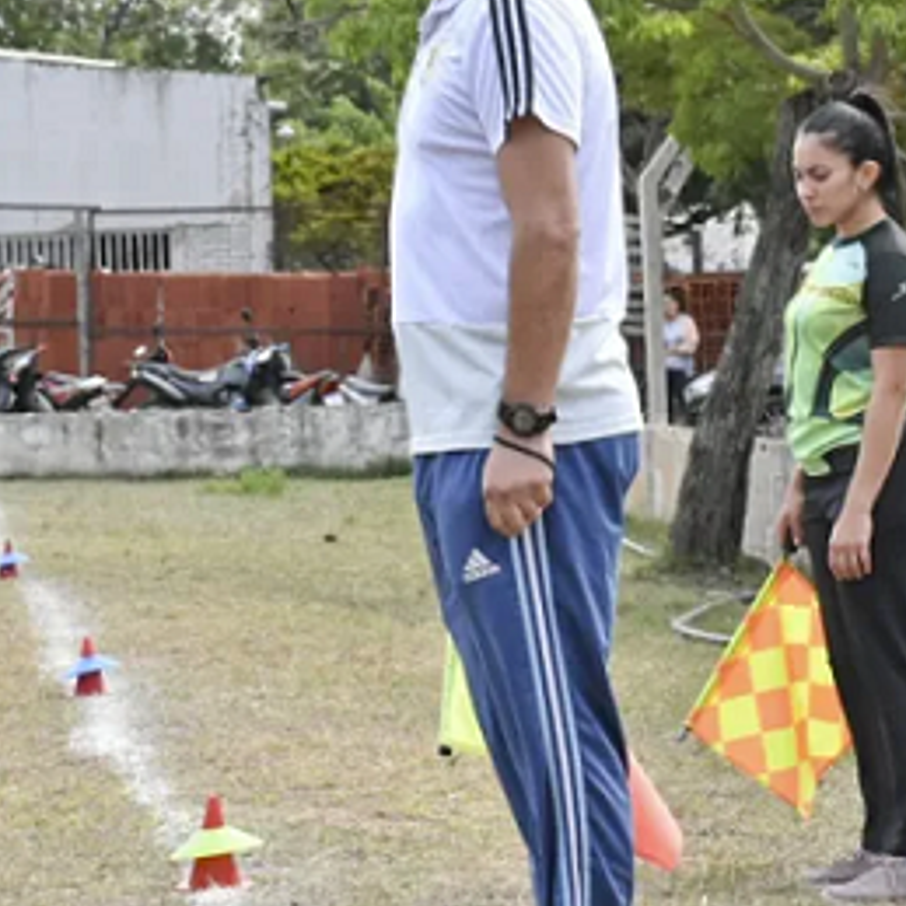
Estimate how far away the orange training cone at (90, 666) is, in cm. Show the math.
Endpoints: (88, 635), (79, 697)
Actual size ≈ 22.5 cm
Apparent size = √((88 − 79)² + (697 − 635)²) = 63 px
Focal length ≈ 2820 px
Depth = focal length × actual size ÷ apparent size = 2820 × 22.5 ÷ 63 = 1007.1 cm
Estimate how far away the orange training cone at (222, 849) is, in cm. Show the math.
Endpoints: (225, 815), (182, 887)
Actual size ≈ 20.0 cm
Apparent size = √((225 − 182)² + (887 − 815)²) = 84 px
Depth = focal length × actual size ÷ apparent size = 2820 × 20.0 ÷ 84 = 671.4 cm
